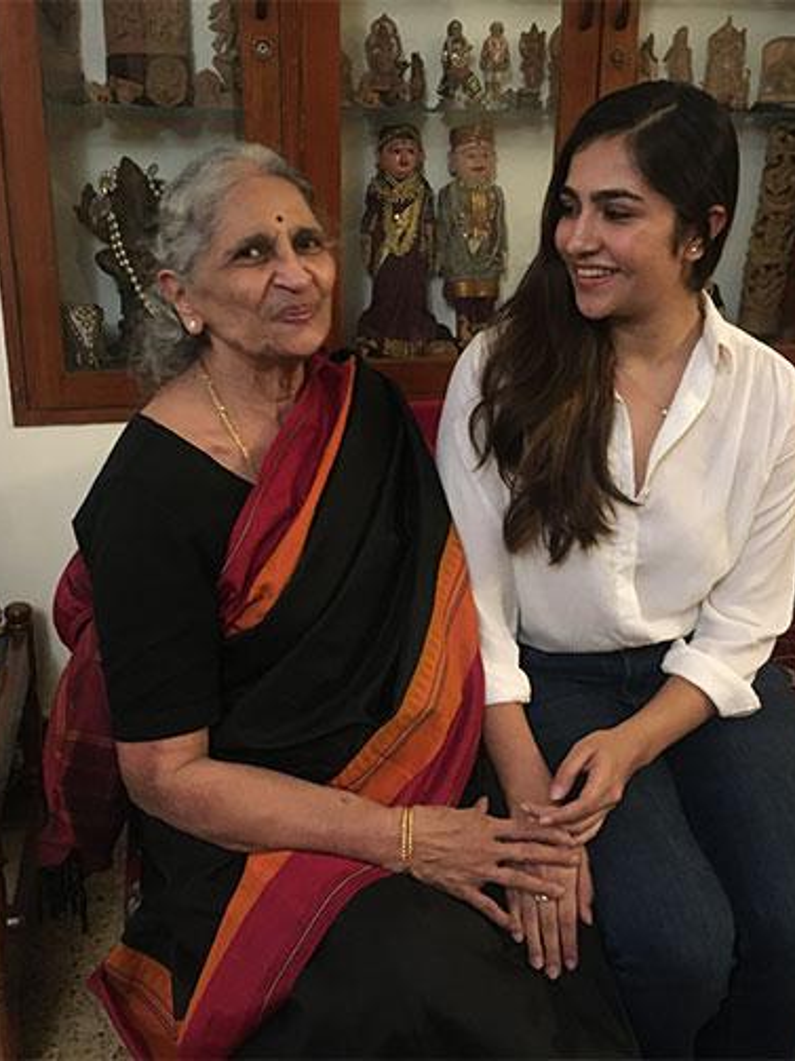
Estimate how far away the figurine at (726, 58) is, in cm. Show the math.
Edge pixels: (728, 16), (728, 109)
Real size: about 17.1 cm
Size in pixels = 109 - 16 = 93 px
Focal length: about 1110 px
Depth = focal length * real size / size in pixels = 1110 * 17.1 / 93 = 204.1 cm
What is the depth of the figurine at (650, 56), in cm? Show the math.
Edge pixels: (649, 33), (649, 80)
Real size: about 8.3 cm
Size in pixels = 80 - 33 = 47 px
Depth = focal length * real size / size in pixels = 1110 * 8.3 / 47 = 196.0 cm
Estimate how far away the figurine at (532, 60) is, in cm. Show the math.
Edge pixels: (534, 23), (533, 108)
Real size: about 15.0 cm
Size in pixels = sqrt((534 - 533)^2 + (108 - 23)^2) = 85 px
Depth = focal length * real size / size in pixels = 1110 * 15.0 / 85 = 195.9 cm
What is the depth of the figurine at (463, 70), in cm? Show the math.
Edge pixels: (458, 20), (458, 109)
Real size: about 15.8 cm
Size in pixels = 109 - 20 = 89 px
Depth = focal length * real size / size in pixels = 1110 * 15.8 / 89 = 197.1 cm
